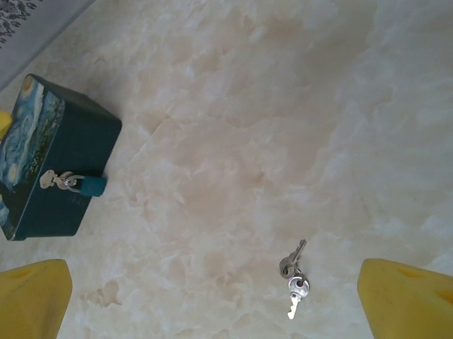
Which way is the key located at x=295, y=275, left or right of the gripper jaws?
That's right.
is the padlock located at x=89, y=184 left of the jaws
yes
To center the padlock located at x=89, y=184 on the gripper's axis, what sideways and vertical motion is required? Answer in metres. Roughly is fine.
It's 0.15 m to the left and 0.10 m down.
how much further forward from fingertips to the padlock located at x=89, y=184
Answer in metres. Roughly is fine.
That'd be 0.23 m.
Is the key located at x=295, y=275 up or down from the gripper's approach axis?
For pointing at the key located at x=295, y=275, the required vertical shift in the gripper's frame is down.
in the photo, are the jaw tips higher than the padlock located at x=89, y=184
No.
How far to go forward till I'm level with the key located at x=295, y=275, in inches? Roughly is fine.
Close to 3 in.
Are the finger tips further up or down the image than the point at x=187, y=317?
The finger tips are further up in the image.
